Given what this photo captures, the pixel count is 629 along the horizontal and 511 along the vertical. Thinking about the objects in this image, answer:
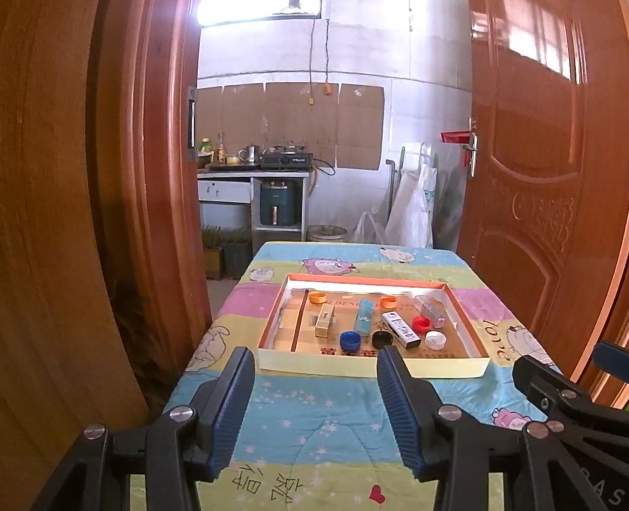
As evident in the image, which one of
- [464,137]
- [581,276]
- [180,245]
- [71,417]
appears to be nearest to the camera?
[71,417]

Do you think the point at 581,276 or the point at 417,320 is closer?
the point at 417,320

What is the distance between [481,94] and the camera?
97.9cm

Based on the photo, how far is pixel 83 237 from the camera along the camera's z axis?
0.649 feet

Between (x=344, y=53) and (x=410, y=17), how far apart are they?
665 mm

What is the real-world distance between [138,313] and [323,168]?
2.059 meters

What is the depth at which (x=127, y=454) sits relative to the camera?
0.058 m

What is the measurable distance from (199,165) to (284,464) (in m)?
1.931

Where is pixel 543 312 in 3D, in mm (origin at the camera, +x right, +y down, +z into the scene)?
(636, 148, 674)

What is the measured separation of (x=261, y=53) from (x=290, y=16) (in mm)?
399

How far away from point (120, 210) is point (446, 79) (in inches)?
98.39

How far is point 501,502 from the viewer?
0.567 ft

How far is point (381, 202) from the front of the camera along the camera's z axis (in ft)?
7.526

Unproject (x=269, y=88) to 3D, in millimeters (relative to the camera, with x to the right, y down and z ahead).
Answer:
(-340, -1273, 2087)

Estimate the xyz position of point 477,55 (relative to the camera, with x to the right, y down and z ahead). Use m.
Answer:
(0.663, -0.842, 0.947)

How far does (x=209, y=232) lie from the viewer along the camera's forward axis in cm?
216.7

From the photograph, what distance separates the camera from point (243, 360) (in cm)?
10.6

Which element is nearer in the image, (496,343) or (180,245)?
(180,245)

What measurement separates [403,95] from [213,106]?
1.467m

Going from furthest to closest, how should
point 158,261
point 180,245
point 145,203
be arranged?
1. point 180,245
2. point 158,261
3. point 145,203

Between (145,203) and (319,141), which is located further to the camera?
(319,141)

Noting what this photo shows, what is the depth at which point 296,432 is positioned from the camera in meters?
0.275

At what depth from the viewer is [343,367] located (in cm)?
35.2
